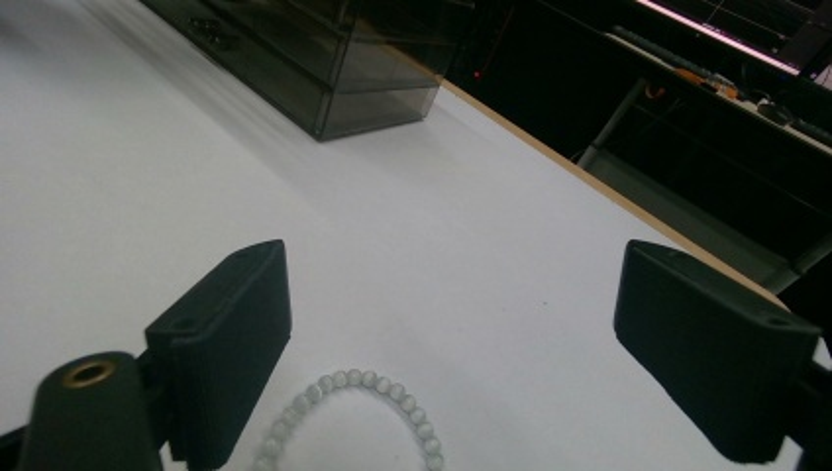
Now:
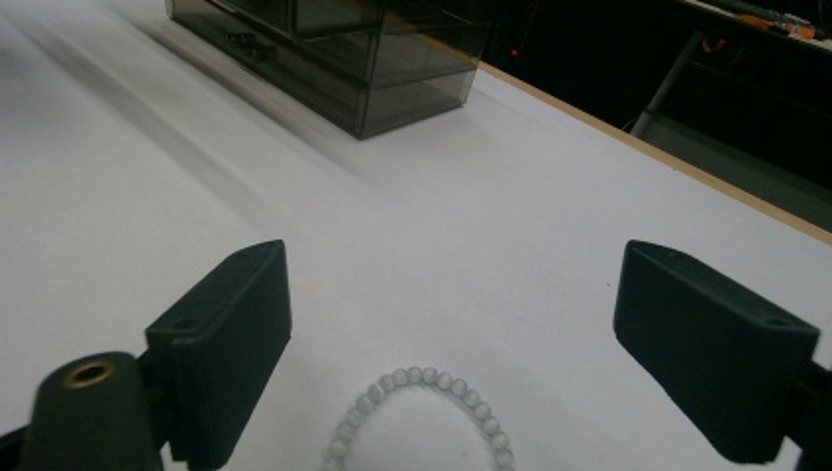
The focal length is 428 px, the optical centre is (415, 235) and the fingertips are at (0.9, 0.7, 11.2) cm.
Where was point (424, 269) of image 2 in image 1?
[372, 275]
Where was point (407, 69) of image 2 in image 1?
[372, 78]
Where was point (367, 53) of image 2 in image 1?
[334, 57]
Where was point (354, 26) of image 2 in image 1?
[324, 29]
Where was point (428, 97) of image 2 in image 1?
[390, 107]
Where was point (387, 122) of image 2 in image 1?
[348, 127]
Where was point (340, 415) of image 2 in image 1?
[276, 413]
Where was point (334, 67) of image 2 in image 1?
[299, 66]
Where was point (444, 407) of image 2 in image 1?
[380, 410]
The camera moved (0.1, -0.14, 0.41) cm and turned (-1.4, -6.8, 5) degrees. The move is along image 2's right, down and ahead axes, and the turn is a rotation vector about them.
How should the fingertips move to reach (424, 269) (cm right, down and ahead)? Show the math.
In image 1: (372, 275)
Lens distortion: small
Without the rotation = (372, 275) rotated by (1.4, 6.8, -5) degrees = (426, 266)
Shift in y = 266 - 269 = -3 px, too small to triangulate
Depth by eye: about 20.4 cm
Right of the camera = (x - centre x) * depth / focal length = (424 - 415) * 20.4 / 428 = 0.4 cm
Down from the camera = (y - centre y) * depth / focal length = (269 - 235) * 20.4 / 428 = 1.6 cm
From the fingertips = (right, down, depth) - fingertips = (0.4, 1.6, 20.4) - (0.9, 0.7, 11.2) = (-0.5, 0.9, 9.2) cm
If I closed now, would that point be between the fingertips? no
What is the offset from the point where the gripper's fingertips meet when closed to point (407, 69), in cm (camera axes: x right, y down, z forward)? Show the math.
In image 1: (372, 78)
Lens distortion: small
Without the rotation = (372, 78) rotated by (1.4, 6.8, -5) degrees = (409, 69)
Shift in x = 409 - 407 = 2 px, too small to triangulate
Depth by eye: about 28.2 cm
Right of the camera = (x - centre x) * depth / focal length = (407 - 415) * 28.2 / 428 = -0.5 cm
Down from the camera = (y - centre y) * depth / focal length = (69 - 235) * 28.2 / 428 = -10.9 cm
From the fingertips = (right, down, depth) - fingertips = (-0.5, -10.9, 28.2) - (0.9, 0.7, 11.2) = (-1.4, -11.6, 17.0) cm
If I closed now, would that point be between the fingertips? no
